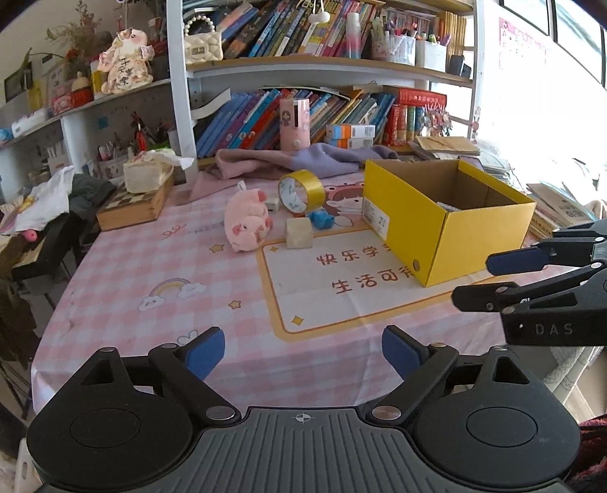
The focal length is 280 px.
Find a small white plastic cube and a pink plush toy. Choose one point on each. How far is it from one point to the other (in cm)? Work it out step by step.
Small white plastic cube: pixel (300, 237), depth ≈ 44.8 cm
Pink plush toy: pixel (247, 223), depth ≈ 42.8 cm
Gap across the image ≈ 8.3 cm
Depth gap = 44.8 - 42.8 = 2.0 cm
Straight-line distance = √(gap across the image² + depth gap²) = √(8.3² + 2.0²) = 8.5 cm
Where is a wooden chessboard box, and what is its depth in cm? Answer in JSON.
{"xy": [125, 209], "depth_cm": 51.8}
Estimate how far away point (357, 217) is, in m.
0.544
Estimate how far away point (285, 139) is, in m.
0.751
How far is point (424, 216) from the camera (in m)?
0.350
